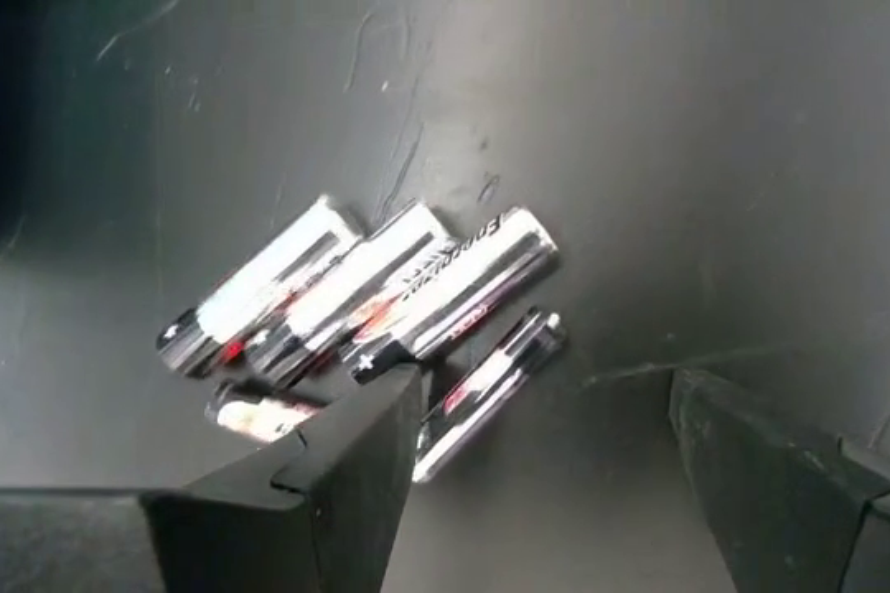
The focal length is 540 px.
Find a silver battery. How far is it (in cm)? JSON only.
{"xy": [320, 238], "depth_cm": 11.7}
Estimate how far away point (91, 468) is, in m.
0.131
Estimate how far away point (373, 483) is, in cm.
7.9
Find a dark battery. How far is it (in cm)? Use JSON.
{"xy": [536, 336], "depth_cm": 11.5}
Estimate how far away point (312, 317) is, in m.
0.117
